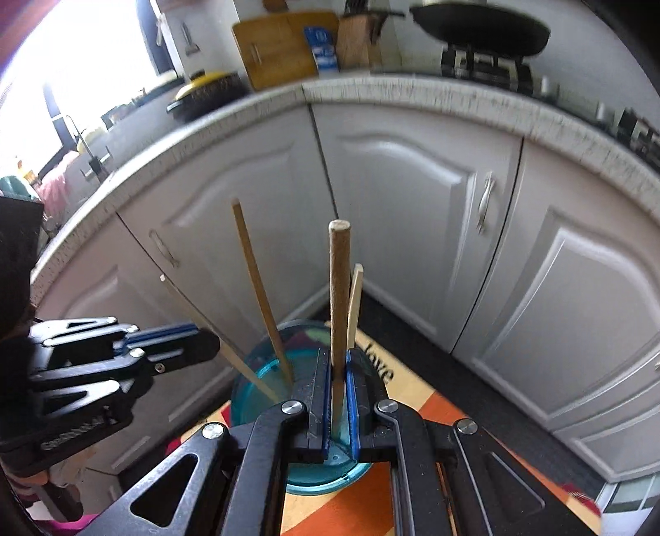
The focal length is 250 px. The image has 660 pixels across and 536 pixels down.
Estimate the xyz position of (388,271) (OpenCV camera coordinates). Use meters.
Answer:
(0.159, -0.061, 0.710)

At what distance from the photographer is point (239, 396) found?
7.20 inches

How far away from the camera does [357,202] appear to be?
603mm

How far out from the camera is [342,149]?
0.50 m

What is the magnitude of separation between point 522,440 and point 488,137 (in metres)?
0.79

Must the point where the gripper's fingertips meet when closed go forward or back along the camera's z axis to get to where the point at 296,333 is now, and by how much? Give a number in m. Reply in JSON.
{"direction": "forward", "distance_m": 0.060}

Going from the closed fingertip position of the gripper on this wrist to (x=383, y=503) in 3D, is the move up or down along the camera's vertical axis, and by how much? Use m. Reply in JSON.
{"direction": "down", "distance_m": 0.187}

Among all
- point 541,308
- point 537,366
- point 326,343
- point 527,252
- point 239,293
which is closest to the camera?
point 326,343

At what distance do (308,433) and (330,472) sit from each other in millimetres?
109

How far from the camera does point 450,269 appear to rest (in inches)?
19.51

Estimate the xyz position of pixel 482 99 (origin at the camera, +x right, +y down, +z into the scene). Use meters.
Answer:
(0.181, -0.233, 0.198)

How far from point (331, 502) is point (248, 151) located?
23.59 inches

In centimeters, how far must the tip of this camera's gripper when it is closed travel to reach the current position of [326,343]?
5.9

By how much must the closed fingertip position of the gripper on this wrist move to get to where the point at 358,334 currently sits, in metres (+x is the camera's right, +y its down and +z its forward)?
(0.034, 0.019, 0.204)

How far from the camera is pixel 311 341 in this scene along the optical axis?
19.2 cm

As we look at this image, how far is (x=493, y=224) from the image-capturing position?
33.8 cm

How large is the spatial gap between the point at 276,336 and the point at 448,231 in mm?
392

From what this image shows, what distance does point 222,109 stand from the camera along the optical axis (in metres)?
0.48

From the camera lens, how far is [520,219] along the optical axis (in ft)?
0.95

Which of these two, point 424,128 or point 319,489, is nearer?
point 319,489

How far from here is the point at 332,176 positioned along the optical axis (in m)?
0.61

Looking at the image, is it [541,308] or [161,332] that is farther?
[541,308]

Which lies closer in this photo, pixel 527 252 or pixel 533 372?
pixel 527 252

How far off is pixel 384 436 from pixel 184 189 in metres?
0.51

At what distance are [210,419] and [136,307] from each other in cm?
34.6

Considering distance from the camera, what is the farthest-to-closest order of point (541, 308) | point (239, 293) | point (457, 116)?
point (239, 293)
point (541, 308)
point (457, 116)

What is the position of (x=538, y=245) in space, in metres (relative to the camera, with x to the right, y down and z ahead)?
(0.314, -0.071, 0.290)
